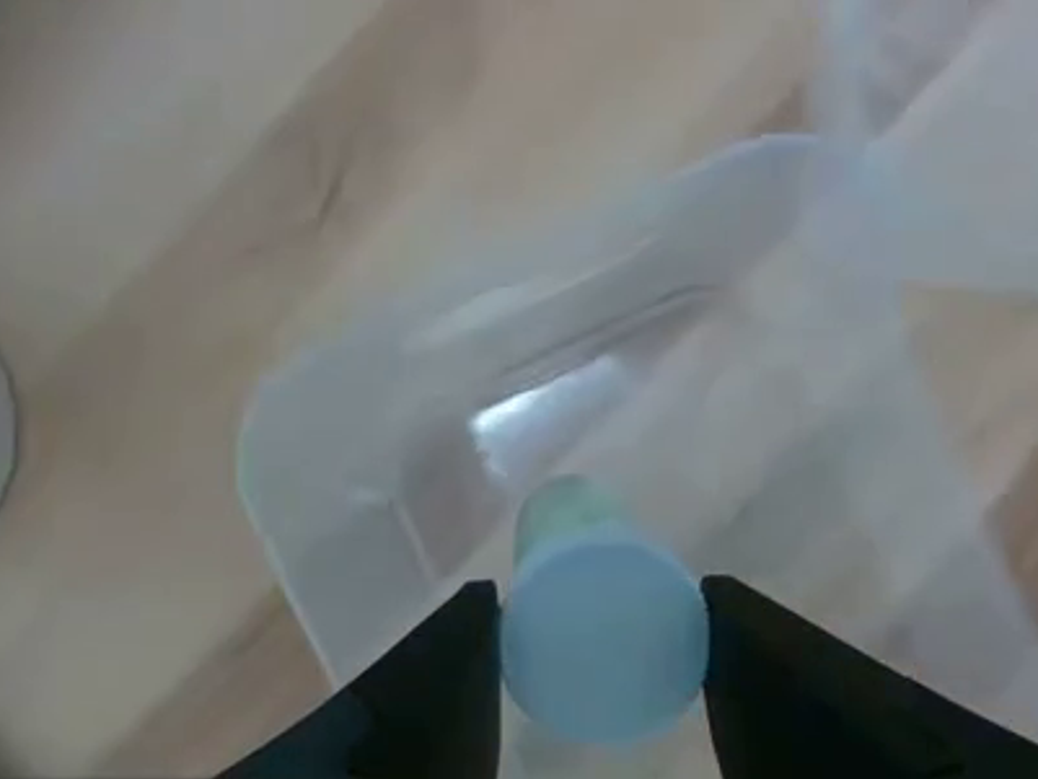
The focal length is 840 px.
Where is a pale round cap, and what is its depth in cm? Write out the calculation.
Position in the image: (601, 635)
Endpoints: (604, 526), (604, 741)
Span in pixels = 741 - 526 = 215 px
True span ≈ 2.4 cm
Distance = focal length * true span / span in pixels = 840 * 2.4 / 215 = 9.4 cm
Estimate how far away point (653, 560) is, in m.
0.090
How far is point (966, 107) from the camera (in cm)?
22.6
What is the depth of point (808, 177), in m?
0.230
